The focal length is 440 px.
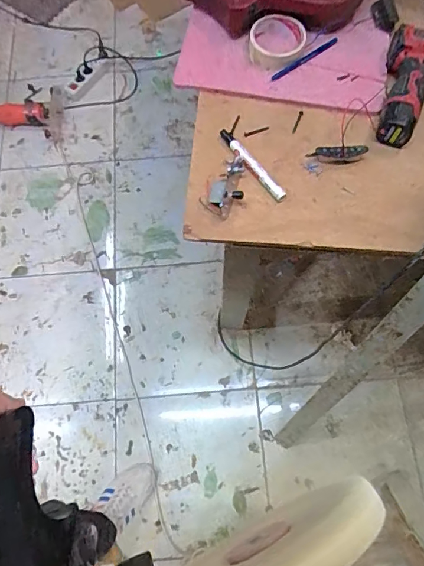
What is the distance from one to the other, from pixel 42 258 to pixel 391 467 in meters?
1.179

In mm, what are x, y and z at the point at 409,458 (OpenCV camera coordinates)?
(521, 464, 1149)

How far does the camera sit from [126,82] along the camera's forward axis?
155.0cm

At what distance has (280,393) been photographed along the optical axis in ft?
3.983

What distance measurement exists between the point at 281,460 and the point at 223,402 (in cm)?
21.5

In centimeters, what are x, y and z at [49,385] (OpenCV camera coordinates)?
(-46.3, 29.3, 124.3)

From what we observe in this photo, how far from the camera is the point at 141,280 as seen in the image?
133.5cm

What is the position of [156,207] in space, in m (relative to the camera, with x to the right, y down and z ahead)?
(-0.181, -0.246, 1.410)

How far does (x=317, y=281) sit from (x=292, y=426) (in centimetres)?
46.7

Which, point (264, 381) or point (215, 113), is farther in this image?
point (264, 381)

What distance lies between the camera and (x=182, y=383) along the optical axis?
1243 millimetres

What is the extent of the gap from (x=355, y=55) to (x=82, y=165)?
101.5cm

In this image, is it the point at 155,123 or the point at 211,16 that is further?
the point at 155,123

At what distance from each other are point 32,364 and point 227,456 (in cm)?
61.7

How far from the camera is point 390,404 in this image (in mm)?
1181

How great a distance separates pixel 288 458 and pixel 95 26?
67.66 inches

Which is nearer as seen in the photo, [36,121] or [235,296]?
[235,296]

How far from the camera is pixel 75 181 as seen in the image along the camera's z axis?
4.747 feet

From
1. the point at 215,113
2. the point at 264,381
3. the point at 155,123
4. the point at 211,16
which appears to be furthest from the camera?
the point at 155,123

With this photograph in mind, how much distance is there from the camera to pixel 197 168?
2.127 ft

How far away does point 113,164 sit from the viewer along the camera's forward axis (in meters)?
1.484

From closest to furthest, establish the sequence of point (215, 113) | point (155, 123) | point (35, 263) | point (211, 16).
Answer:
1. point (215, 113)
2. point (211, 16)
3. point (35, 263)
4. point (155, 123)

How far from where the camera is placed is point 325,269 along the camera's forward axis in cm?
133.9
